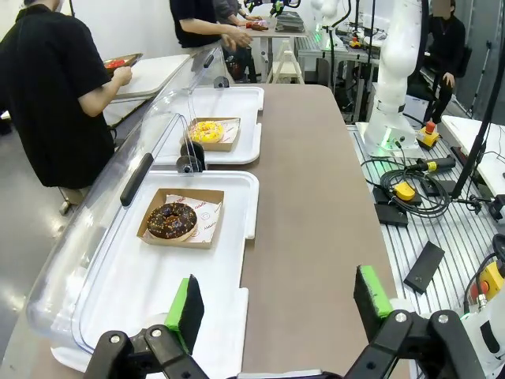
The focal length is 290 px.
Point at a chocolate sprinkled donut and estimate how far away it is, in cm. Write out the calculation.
Location: (172, 221)
Endpoints: (147, 221), (196, 221)
Apparent span = 196 - 147 = 49 px
True span ≈ 9.1 cm
Depth = focal length * true span / apparent span = 290 * 9.1 / 49 = 53.9 cm
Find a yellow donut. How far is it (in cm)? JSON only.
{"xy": [209, 132], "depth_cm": 73.0}
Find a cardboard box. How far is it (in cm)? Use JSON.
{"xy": [206, 195], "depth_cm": 56.4}
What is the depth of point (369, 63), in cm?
194.5
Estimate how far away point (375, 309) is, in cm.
11.0
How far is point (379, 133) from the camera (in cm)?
93.5
